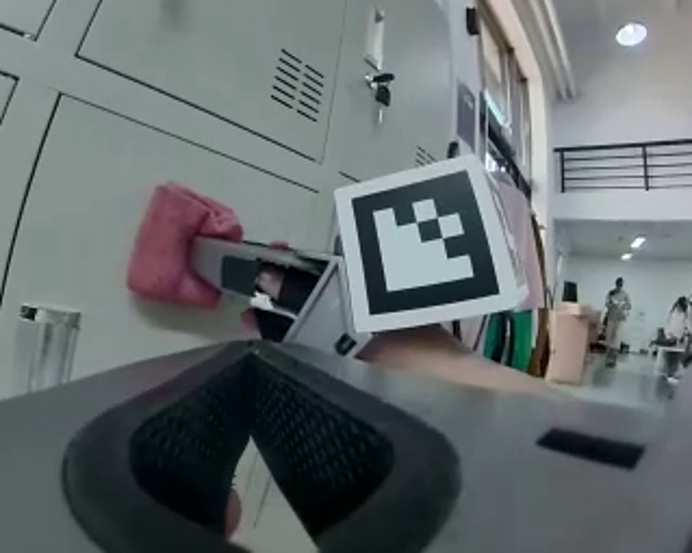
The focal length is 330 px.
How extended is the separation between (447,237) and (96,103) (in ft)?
0.755

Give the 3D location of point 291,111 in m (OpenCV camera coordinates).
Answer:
(-0.048, -0.163, 0.296)

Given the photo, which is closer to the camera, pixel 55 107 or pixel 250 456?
pixel 55 107

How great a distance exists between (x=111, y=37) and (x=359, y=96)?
298 mm

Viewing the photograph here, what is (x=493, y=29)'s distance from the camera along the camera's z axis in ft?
12.316

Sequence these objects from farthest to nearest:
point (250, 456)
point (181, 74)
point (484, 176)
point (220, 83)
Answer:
point (250, 456), point (220, 83), point (181, 74), point (484, 176)

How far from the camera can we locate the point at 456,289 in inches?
5.18

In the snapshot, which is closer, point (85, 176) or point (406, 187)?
point (406, 187)

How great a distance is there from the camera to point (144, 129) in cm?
18.8

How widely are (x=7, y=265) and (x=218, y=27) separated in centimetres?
25.8

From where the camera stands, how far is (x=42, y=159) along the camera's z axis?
0.139m

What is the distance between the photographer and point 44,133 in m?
0.135

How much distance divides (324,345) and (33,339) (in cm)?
19.4

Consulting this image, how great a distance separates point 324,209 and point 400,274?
23.5cm

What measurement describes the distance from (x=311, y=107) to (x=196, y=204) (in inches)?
7.39

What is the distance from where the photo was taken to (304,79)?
0.990ft

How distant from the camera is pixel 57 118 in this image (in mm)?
139

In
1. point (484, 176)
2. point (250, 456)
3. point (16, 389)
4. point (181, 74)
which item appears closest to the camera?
point (484, 176)

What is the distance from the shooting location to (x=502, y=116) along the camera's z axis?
11.737 feet

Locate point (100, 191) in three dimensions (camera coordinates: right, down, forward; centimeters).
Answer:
(-16.5, -5.1, 17.5)

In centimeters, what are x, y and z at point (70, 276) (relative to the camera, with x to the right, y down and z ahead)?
(-18.1, 1.1, 17.2)

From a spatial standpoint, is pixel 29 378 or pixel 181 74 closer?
pixel 29 378

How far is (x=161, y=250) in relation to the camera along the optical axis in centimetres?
19.5
